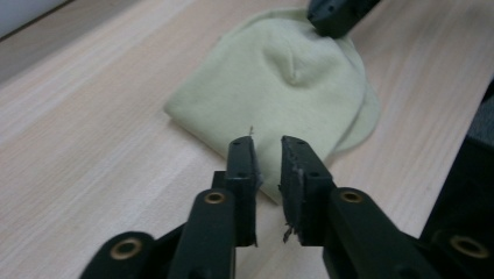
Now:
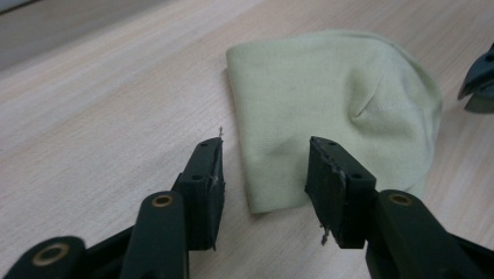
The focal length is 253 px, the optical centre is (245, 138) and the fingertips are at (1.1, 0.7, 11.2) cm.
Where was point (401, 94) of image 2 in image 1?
[307, 42]
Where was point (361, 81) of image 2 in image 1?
[276, 53]
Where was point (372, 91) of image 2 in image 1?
[289, 54]
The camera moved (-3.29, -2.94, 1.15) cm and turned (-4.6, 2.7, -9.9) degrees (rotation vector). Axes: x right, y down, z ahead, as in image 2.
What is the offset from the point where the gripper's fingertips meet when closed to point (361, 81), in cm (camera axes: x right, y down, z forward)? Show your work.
Same point in image 1: (276, 53)
Lens distortion: small
Corrected for the turn = (276, 53) rotated by (4.6, -2.7, 9.9) degrees = (281, 36)
Disparity in x = 281 - 361 = -80 px
Pixels from centre = 281 - 245 = 36 px
Depth = (focal length · move right - pixels from centre · move ahead) / disparity = (253 · (-3.29) - 36 · 1.15) / (-80) = (-832.37 - 41.4) / (-80) = -873.77 / (-80) = 10.9 cm
Right of the camera = (x - centre x) · depth / focal length = (361 - 245) · 10.9 / 253 = 5.0 cm
Down from the camera = (y - centre y) · depth / focal length = (81 - 138) · 10.9 / 253 = -2.5 cm
Offset = (right, down, depth) - fingertips = (5.0, -2.5, 10.9) - (1.1, 0.7, 11.2) = (3.9, -3.2, -0.3) cm
If I closed now, would that point be between the fingertips? no
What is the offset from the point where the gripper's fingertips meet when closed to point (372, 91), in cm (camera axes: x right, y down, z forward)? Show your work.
Same point in image 1: (289, 54)
Lens distortion: small
Corrected for the turn = (289, 54) rotated by (4.6, -2.7, 9.9) degrees = (294, 40)
Disparity in x = 294 - 372 = -78 px
Pixels from centre = 294 - 245 = 49 px
Depth = (focal length · move right - pixels from centre · move ahead) / disparity = (253 · (-3.29) - 49 · 1.15) / (-78) = (-832.37 - 56.35) / (-78) = -888.72 / (-78) = 11.4 cm
Right of the camera = (x - centre x) · depth / focal length = (372 - 245) · 11.4 / 253 = 5.7 cm
Down from the camera = (y - centre y) · depth / focal length = (91 - 138) · 11.4 / 253 = -2.1 cm
Offset = (right, down, depth) - fingertips = (5.7, -2.1, 11.4) - (1.1, 0.7, 11.2) = (4.6, -2.8, 0.2) cm
If I closed now, would that point be between the fingertips? no
